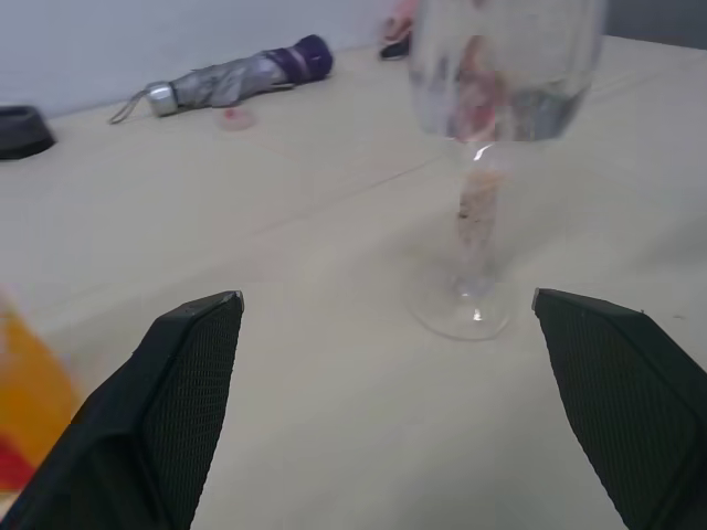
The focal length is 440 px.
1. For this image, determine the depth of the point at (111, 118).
Roughly 0.508 meters.
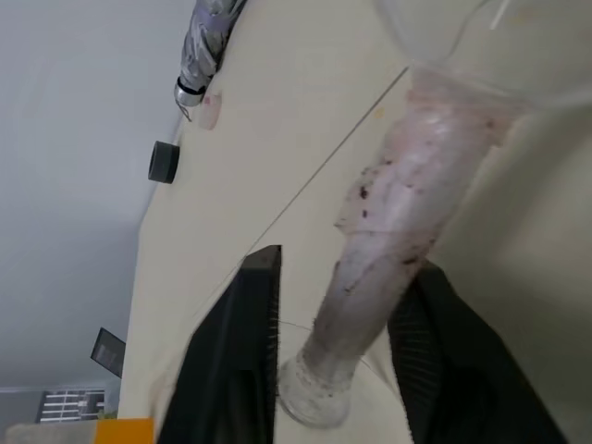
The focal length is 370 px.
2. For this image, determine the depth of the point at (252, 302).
Roughly 0.067 meters.
